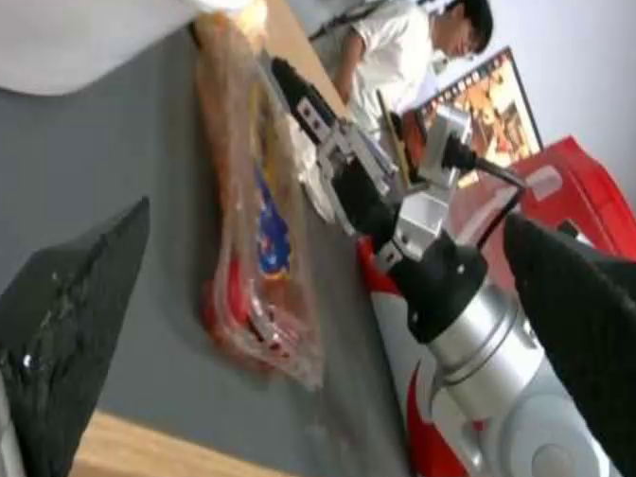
Query: Looking at this photo, is the spot at pixel [249, 390] or the spot at pixel [74, 222] farther from where the picture was taken?
Result: The spot at pixel [249, 390]
Query: Looking at this photo, is the spot at pixel [228, 415] or the spot at pixel [373, 190] farther from where the picture was taken?
Result: The spot at pixel [373, 190]
Query: Looking at this photo, is the spot at pixel [53, 88] or the spot at pixel [394, 51] farther from where the picture was taken?
Result: The spot at pixel [394, 51]
Query: I want to know how far the spot at pixel [170, 388] is from the camera. (Unit: cm)
Result: 22.4 centimeters
Query: How far do you reckon the spot at pixel [249, 390] is from the spot at pixel [170, 388], in cm?
Result: 6.9 centimeters
